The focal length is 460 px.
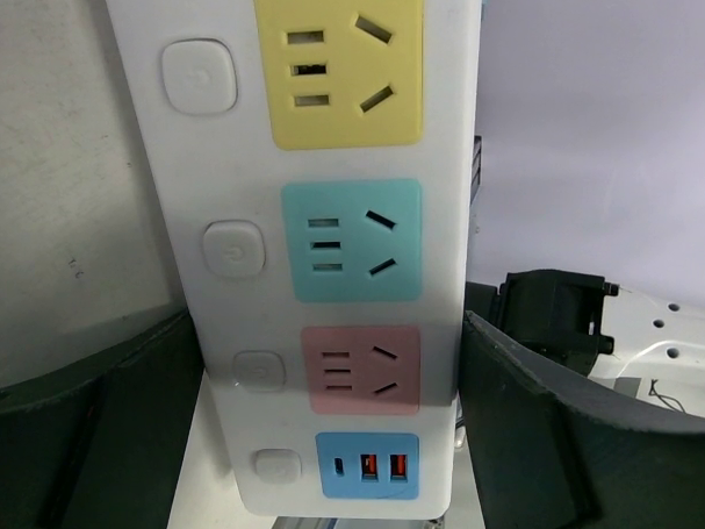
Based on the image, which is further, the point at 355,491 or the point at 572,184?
the point at 572,184

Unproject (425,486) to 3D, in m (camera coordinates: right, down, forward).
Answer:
(0.024, 0.072, 0.147)

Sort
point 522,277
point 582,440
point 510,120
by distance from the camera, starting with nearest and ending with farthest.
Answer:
point 582,440 → point 522,277 → point 510,120

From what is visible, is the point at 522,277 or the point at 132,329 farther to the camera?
the point at 522,277

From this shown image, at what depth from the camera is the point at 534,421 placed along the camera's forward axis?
0.083 metres

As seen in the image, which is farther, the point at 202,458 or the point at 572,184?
the point at 572,184

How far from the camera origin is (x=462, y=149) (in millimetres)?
105

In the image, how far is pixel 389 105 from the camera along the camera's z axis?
0.100 metres

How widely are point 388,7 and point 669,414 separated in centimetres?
9.0

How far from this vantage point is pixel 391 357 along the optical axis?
0.419ft

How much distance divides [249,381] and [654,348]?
0.311m

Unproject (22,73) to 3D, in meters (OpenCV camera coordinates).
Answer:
(-0.068, -0.039, 0.092)

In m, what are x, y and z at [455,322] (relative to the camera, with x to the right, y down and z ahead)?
(0.028, 0.016, 0.124)

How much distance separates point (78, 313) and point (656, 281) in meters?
0.707

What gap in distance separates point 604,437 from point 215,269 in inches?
3.71

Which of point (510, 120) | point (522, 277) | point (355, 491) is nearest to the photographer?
point (355, 491)

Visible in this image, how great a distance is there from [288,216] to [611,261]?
2.115 feet

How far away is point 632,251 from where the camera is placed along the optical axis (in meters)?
0.614

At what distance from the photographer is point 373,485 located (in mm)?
149

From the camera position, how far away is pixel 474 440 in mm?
122

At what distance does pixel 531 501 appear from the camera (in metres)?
0.085

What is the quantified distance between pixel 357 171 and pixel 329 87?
0.064 feet

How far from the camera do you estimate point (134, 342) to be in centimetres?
10.8
